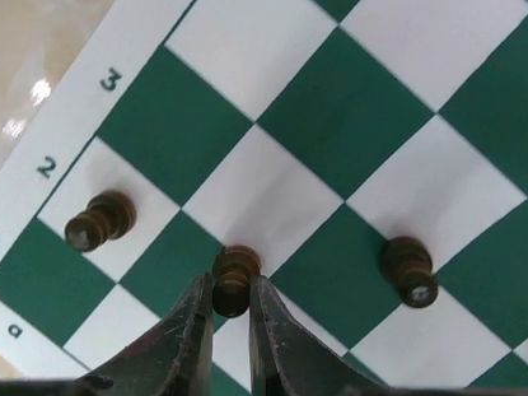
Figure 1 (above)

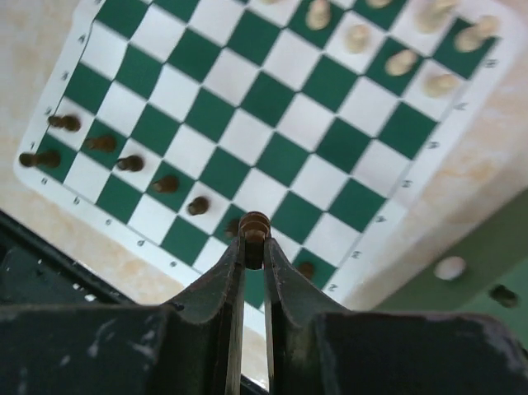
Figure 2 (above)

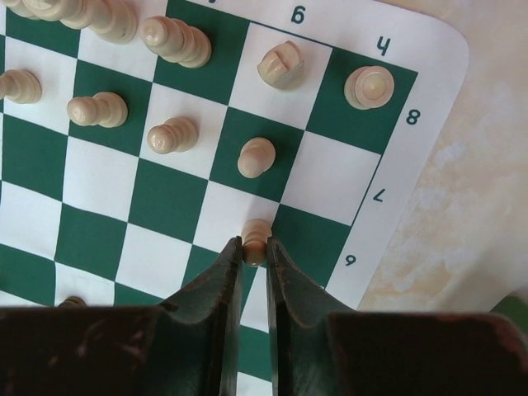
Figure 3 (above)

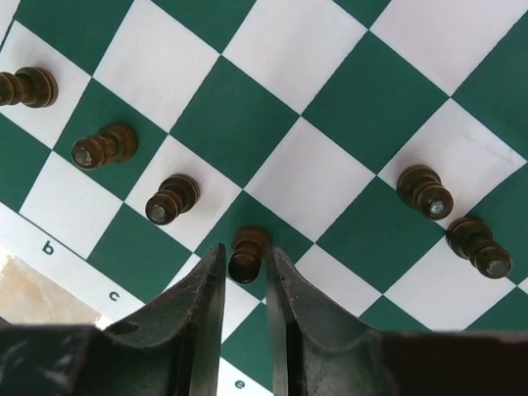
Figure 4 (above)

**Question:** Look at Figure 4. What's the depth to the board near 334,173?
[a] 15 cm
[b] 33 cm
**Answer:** [a] 15 cm

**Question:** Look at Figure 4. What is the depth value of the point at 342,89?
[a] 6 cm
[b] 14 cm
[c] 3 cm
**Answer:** [b] 14 cm

